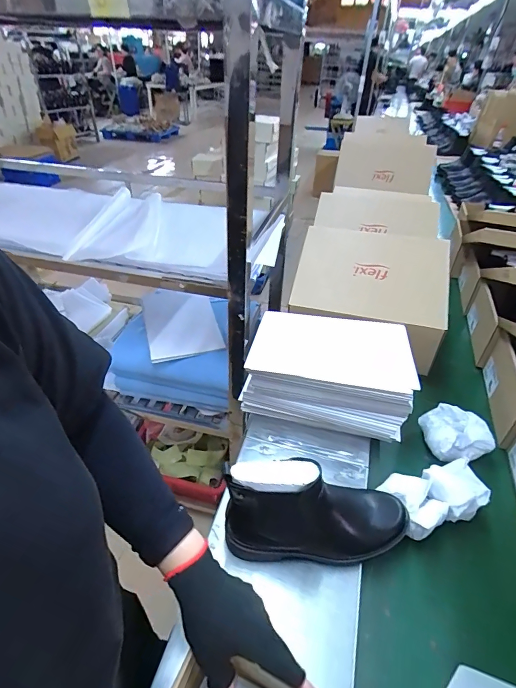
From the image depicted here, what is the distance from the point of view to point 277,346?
0.888 meters

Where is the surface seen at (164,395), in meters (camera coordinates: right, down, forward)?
(-0.263, 0.145, 1.044)

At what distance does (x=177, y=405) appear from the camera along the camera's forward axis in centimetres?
110.4

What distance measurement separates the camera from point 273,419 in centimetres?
75.7

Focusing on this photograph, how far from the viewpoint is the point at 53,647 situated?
200mm

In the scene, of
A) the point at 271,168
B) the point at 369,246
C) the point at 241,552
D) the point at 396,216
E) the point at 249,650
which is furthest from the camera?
the point at 271,168

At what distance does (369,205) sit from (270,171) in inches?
49.75

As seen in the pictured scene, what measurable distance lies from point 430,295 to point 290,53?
0.720 meters

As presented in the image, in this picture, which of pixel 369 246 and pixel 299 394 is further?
pixel 369 246

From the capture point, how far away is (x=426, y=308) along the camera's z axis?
107.1 centimetres

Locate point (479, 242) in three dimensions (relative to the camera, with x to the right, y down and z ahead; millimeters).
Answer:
(654, -299, 1096)

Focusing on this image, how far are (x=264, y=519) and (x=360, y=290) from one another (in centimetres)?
76.3

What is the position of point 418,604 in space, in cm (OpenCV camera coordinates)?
(22.7, 37.0, 52.6)

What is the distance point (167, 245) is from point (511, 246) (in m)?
0.974

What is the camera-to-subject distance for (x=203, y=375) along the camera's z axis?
949mm

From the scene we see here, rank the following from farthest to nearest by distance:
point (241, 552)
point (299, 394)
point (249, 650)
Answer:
point (299, 394), point (241, 552), point (249, 650)

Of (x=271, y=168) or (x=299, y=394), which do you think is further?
(x=271, y=168)

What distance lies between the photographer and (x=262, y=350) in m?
0.897

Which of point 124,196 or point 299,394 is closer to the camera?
point 299,394

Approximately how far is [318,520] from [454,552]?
267mm

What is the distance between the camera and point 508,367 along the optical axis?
827 millimetres

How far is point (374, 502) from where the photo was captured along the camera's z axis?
0.569 m

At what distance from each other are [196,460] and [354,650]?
0.820 m
